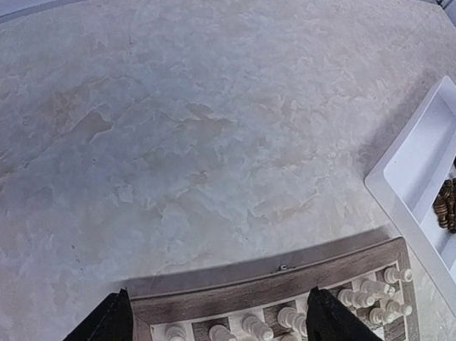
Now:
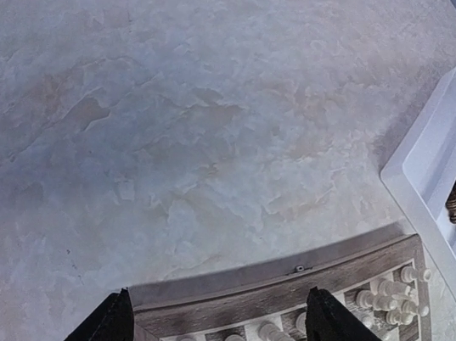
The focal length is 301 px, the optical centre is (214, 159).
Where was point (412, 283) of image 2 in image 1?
[396, 284]
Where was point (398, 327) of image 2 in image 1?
[383, 326]
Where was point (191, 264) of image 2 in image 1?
[182, 260]
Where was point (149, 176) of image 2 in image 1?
[146, 182]
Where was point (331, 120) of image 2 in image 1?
[316, 131]
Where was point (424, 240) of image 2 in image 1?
[410, 243]
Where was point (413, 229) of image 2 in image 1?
[399, 233]
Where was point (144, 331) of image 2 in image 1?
[137, 318]
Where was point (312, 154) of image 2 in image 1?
[296, 163]
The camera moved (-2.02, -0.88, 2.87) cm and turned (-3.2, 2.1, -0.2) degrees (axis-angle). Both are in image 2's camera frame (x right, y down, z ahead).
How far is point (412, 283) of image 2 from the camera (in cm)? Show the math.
Same point in image 1: (396, 284)
Lens distortion: too large to triangulate
Depth by eye ≈ 24.0 cm
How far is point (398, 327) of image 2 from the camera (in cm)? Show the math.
Same point in image 1: (383, 326)
Lens distortion: too large to triangulate
Depth by eye ≈ 22.5 cm
